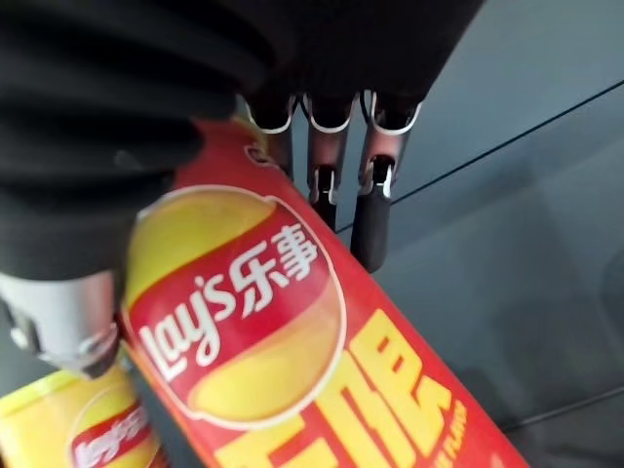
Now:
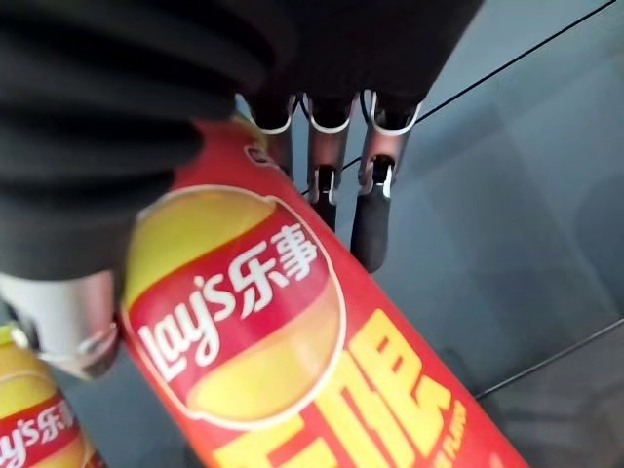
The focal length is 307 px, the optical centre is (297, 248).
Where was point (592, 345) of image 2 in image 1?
[607, 401]
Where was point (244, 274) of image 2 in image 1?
moved
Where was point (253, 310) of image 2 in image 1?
moved
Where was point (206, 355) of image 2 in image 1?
moved
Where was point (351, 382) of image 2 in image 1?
moved
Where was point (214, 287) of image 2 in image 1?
moved
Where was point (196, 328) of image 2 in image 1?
moved
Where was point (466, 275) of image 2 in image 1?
[485, 320]
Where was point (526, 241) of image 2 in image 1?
[549, 294]
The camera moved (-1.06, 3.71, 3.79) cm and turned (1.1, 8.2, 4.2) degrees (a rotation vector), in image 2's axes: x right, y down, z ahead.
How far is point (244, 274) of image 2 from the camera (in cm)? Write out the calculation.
Same point in image 1: it moved, so can't triangulate
Depth by eye ≈ 7.0 cm
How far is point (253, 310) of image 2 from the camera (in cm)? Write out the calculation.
Same point in image 1: it moved, so can't triangulate
Depth by eye ≈ 6.9 cm
